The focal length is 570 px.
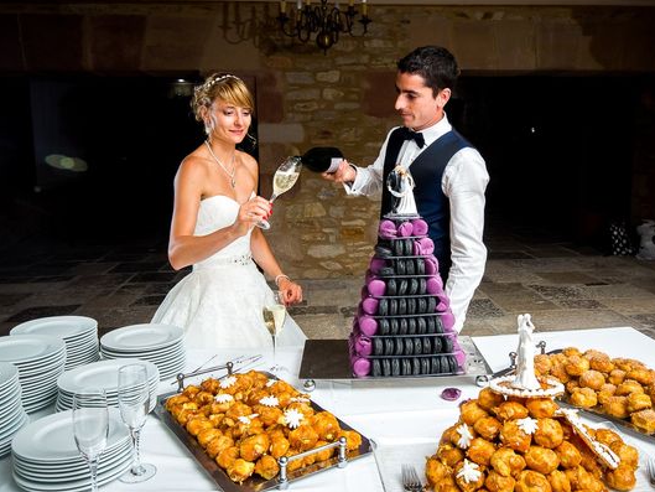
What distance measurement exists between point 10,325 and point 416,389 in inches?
170

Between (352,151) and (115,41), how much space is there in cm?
268

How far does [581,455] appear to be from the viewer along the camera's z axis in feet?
3.86

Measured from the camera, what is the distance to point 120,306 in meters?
5.28

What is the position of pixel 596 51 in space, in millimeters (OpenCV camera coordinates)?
(2974, -2153, 6262)

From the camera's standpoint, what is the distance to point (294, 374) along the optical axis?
1795mm

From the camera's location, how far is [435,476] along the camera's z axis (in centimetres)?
117

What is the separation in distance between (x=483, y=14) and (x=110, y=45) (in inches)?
154

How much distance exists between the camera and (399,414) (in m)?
1.51

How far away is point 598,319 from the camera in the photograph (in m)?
4.65

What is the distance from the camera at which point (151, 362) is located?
173 centimetres

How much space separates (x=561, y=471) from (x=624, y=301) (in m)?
4.62

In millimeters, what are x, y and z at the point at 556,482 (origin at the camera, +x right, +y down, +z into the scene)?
(442, 456, 1108)

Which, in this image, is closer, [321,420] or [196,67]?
[321,420]

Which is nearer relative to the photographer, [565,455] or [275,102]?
[565,455]

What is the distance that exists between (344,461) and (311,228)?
509cm

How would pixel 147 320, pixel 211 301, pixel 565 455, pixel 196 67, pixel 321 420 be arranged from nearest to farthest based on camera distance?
1. pixel 565 455
2. pixel 321 420
3. pixel 211 301
4. pixel 147 320
5. pixel 196 67

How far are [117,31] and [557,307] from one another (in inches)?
198

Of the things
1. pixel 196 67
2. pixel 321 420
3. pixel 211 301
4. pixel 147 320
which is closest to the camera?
pixel 321 420

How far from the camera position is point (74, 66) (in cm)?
583

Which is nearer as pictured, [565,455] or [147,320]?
[565,455]

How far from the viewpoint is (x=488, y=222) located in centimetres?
997

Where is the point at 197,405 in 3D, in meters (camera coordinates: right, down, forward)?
(-0.34, 0.41, 1.50)
